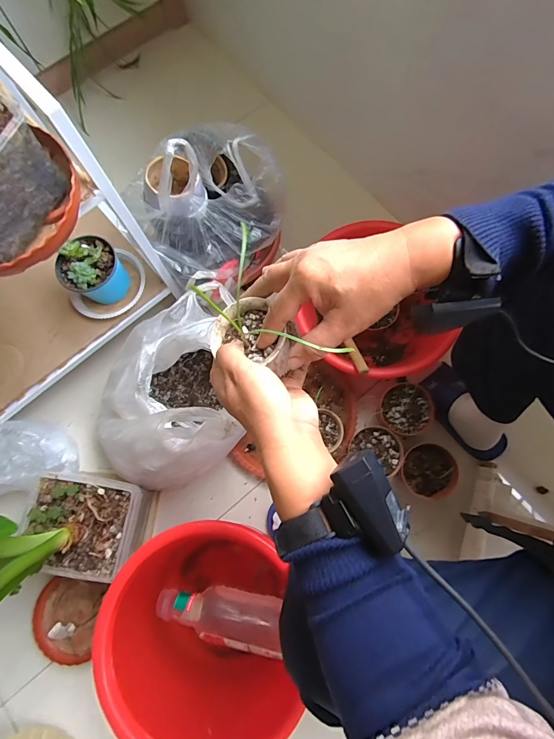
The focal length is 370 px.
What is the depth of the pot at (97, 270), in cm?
76.1
